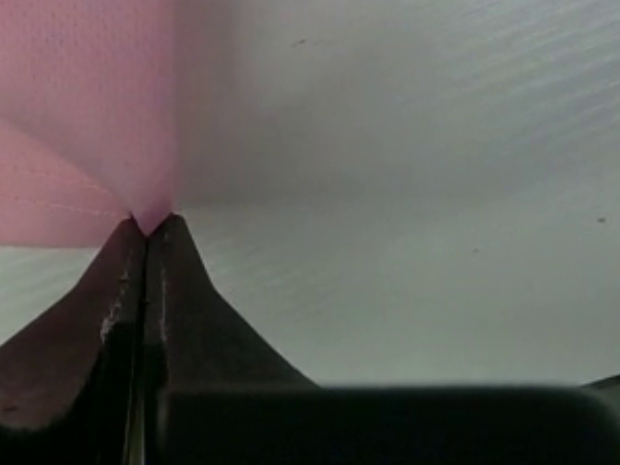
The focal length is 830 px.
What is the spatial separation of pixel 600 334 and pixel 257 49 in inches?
3.62

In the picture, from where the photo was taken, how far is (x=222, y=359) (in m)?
0.086

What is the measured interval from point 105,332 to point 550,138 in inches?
3.69

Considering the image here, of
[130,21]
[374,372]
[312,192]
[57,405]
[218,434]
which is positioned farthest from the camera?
[374,372]

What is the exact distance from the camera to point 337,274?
0.167m

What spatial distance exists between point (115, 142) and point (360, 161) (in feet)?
0.146

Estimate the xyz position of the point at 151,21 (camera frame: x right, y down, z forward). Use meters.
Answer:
(-0.027, -0.035, 0.134)

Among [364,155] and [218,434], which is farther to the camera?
[364,155]

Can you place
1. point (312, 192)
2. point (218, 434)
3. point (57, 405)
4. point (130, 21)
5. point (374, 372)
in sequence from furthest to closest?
1. point (374, 372)
2. point (312, 192)
3. point (130, 21)
4. point (57, 405)
5. point (218, 434)

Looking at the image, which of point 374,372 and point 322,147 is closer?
point 322,147

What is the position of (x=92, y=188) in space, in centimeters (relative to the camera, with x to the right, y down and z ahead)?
(-4.1, -0.8, 15.1)

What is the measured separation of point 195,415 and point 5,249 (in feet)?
0.445

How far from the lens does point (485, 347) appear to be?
17.9cm

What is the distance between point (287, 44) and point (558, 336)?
0.084 meters

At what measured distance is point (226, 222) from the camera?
0.158 metres

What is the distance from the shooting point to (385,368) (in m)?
0.181

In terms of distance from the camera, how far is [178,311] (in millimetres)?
99

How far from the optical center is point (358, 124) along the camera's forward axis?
14.9cm

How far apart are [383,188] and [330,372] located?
1.79 inches

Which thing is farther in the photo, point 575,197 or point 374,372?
point 374,372

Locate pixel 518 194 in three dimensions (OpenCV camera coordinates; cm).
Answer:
(3.8, -0.7, 15.9)

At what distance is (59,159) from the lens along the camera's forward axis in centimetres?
14.7

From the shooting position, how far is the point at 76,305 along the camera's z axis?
10.1 centimetres
